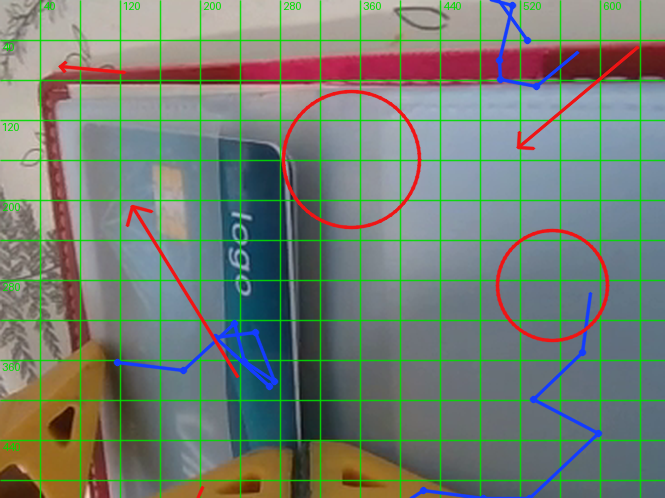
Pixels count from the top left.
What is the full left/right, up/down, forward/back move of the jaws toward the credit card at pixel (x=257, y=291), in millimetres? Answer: left: 6 millimetres, then up: 18 millimetres, then forward: 19 millimetres
